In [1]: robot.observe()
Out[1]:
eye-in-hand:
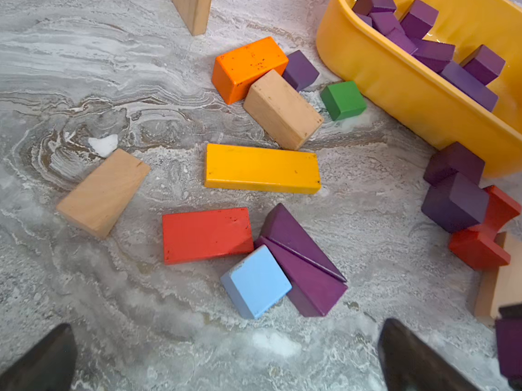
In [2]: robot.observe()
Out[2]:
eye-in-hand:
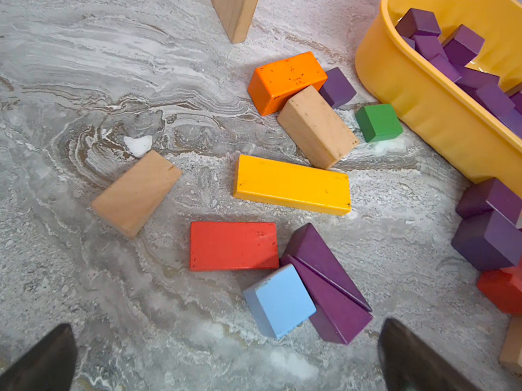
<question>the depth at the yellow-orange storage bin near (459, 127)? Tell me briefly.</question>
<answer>About 0.26 meters.</answer>
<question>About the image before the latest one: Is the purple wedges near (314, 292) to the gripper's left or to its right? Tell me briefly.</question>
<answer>right</answer>
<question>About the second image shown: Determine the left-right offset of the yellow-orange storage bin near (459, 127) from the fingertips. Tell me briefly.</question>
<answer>Close to 0.19 meters right.</answer>
